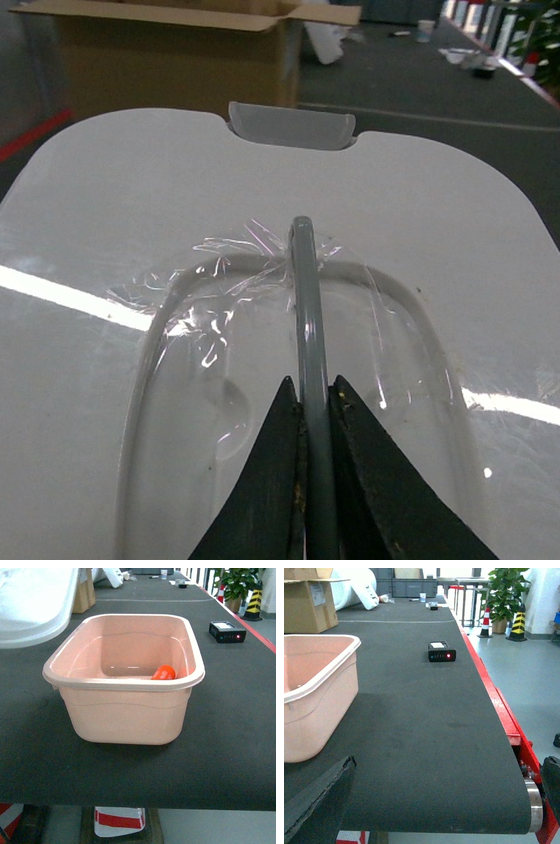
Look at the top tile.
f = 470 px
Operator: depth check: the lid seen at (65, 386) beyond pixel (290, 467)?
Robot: yes
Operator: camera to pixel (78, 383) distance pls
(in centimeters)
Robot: approx. 12.7 cm
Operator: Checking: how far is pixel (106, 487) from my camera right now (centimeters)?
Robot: approx. 11.1 cm
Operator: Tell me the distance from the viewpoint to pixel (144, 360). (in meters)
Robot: approx. 0.133 m
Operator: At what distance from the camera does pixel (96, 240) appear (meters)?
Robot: approx. 0.165 m
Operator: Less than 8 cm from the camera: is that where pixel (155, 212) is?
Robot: no
